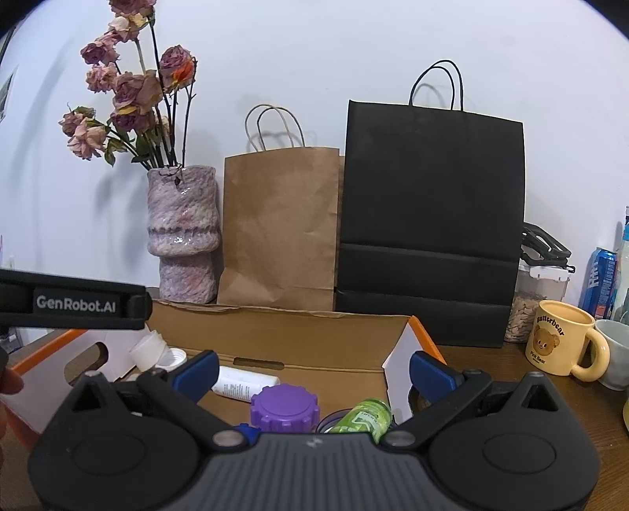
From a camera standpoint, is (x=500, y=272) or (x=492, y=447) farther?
(x=500, y=272)

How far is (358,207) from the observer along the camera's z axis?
0.37m

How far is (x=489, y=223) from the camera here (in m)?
0.33

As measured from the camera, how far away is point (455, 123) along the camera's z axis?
1.030 feet

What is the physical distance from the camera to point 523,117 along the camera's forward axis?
0.36 metres

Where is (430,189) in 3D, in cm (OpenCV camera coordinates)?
(14.8, -12.2, 34.4)

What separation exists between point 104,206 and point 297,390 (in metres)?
0.72

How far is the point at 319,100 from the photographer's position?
43.8 centimetres

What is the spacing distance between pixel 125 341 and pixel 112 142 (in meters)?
0.36

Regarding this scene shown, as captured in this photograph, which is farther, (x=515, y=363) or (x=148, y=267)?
(x=148, y=267)

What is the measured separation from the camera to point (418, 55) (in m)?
0.38

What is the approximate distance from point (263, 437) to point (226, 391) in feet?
0.70

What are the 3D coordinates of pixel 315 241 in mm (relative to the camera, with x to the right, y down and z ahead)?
(-2, -64, 434)

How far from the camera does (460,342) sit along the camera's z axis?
37.5 centimetres

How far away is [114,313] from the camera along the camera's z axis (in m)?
0.10

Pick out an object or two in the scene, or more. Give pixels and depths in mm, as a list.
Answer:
- green bottle (363, 416): 189 mm
- purple lid (283, 407): 205 mm
- yellow bear mug (560, 340): 269 mm

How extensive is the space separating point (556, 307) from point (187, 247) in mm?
583

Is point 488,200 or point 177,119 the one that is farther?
point 177,119
